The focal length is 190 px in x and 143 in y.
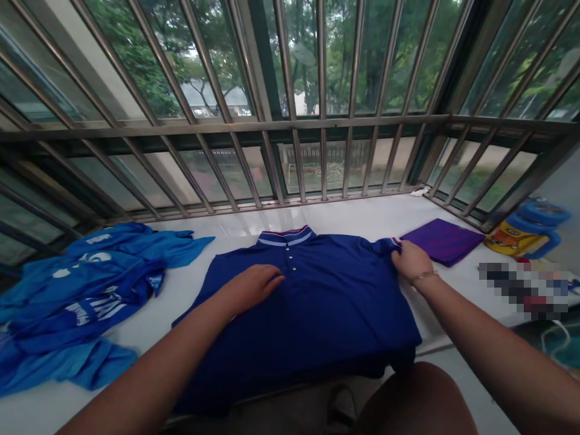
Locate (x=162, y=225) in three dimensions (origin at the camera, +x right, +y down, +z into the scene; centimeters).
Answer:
(-52.1, 4.0, 90.0)

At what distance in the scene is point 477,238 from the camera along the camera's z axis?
526 mm

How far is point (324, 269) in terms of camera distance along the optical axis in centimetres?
54.1

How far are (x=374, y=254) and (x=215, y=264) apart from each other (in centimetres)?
49.1

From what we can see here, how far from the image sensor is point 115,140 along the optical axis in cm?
63.6

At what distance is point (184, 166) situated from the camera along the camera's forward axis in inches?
28.04

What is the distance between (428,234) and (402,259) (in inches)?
9.52

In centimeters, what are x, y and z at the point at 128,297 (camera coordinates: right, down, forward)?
(-37.7, 25.1, 53.7)

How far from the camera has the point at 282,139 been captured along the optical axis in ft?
2.279

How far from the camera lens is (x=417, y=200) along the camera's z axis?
2.512 ft

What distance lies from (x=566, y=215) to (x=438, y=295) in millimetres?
473

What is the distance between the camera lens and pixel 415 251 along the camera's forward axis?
0.414 m

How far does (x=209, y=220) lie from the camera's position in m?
0.910

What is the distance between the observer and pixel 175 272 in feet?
2.111

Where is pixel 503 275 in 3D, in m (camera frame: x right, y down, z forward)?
(0.579, 0.210, 0.422)

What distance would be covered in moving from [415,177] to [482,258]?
0.608 metres

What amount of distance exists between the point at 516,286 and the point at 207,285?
81.8 cm
